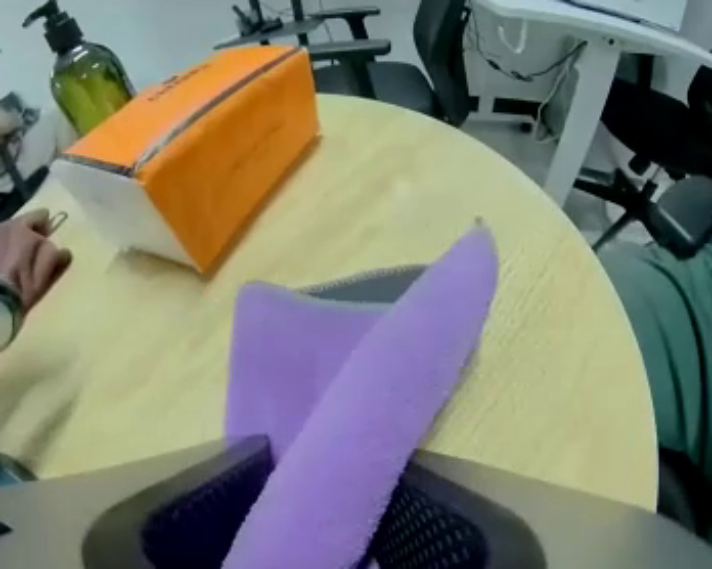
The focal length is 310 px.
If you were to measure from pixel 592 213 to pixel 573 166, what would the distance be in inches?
26.32

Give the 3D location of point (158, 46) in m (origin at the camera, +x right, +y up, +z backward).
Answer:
(-1.469, 1.902, -1.773)

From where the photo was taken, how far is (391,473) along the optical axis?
0.262 feet

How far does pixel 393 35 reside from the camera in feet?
5.65

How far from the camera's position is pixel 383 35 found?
5.650ft

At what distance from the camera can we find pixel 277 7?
5.016 ft

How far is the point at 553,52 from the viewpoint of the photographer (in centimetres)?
159.4

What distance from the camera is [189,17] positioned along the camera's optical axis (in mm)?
1627

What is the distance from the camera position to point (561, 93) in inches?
65.75

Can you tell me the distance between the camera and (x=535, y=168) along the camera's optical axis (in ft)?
5.65

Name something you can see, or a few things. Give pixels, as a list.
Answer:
- purple cloth (369, 373)

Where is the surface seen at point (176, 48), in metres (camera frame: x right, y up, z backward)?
(-1.307, 1.849, -1.801)
